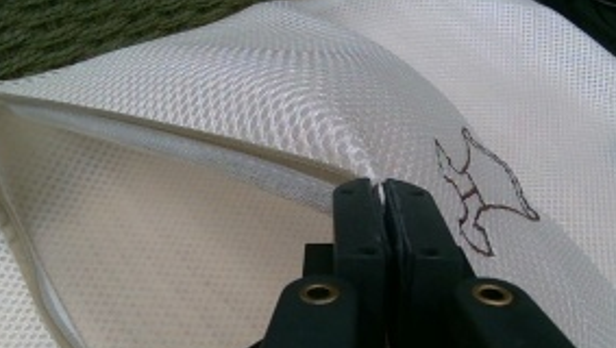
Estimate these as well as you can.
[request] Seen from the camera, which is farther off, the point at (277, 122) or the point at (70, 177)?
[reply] the point at (70, 177)
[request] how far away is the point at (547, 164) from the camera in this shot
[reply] 0.286 m
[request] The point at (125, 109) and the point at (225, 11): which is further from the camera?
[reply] the point at (225, 11)
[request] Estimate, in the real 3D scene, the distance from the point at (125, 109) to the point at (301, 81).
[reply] 0.064 m
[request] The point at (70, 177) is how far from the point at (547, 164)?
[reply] 0.268 m
